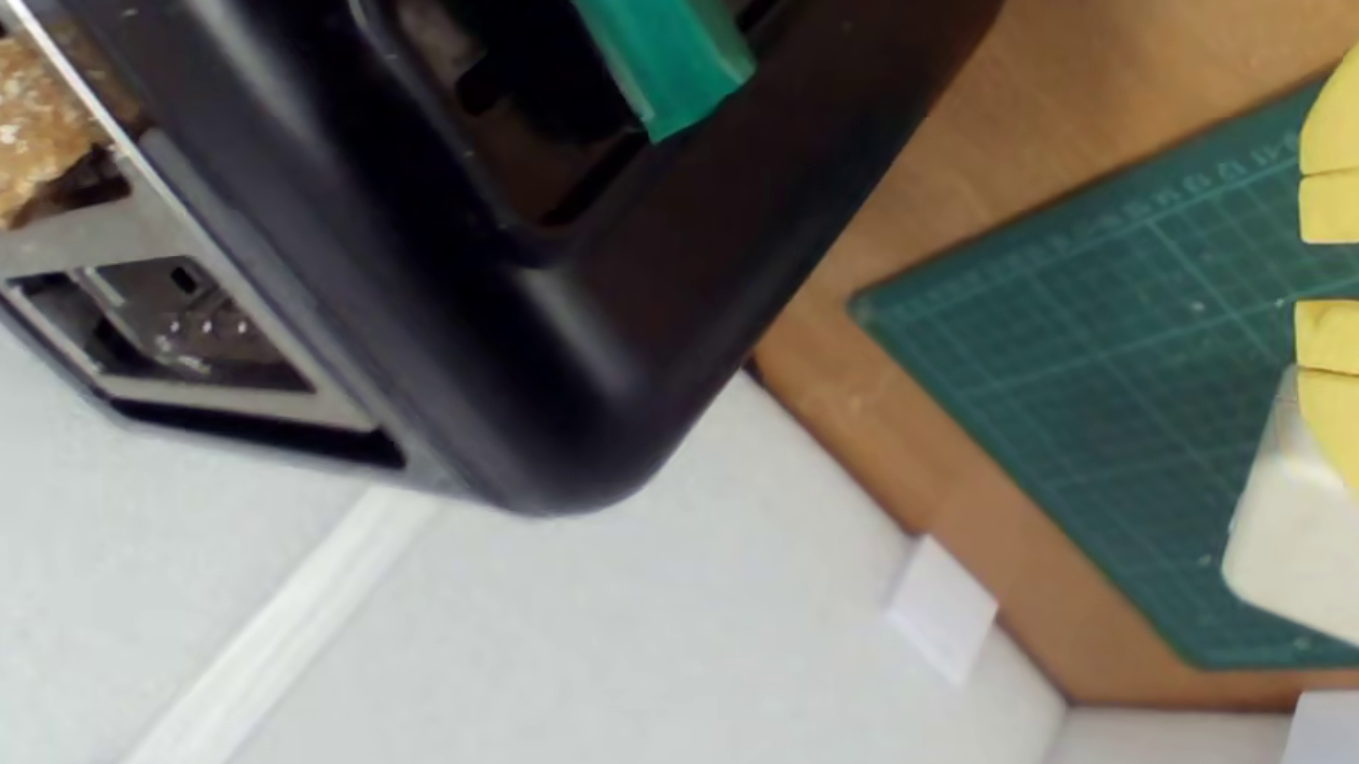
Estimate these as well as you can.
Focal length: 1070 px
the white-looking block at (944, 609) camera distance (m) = 0.69
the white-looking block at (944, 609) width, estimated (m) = 0.07
